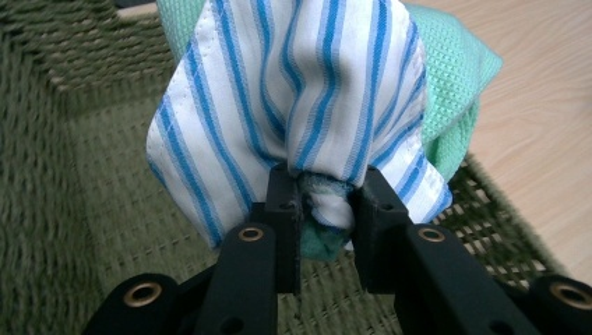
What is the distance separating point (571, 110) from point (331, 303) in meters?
0.389

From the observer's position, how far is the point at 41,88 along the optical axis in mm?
262

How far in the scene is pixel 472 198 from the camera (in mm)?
187

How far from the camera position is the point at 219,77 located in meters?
0.095

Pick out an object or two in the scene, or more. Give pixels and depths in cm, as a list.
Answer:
- striped cloth [279,84]: 8.9 cm
- cloths [300,105]: 8.4 cm
- green cloth [447,90]: 10.7 cm

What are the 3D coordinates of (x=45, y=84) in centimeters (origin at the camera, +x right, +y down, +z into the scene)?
(-22.6, -7.5, 27.2)

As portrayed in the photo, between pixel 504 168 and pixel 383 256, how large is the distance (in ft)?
1.053

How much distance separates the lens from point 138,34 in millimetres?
285

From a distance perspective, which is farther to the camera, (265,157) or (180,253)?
(180,253)

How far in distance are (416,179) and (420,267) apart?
0.148 ft

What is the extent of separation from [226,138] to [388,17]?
5.8 centimetres

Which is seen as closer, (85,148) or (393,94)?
(393,94)

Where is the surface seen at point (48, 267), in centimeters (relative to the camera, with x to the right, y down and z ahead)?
(-14.7, 6.0, 17.9)

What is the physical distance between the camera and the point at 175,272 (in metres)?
0.235

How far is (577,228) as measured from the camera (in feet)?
0.988

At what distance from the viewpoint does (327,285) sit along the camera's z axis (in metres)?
0.247

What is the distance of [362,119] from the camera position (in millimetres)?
79

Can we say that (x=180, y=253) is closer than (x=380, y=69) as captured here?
No
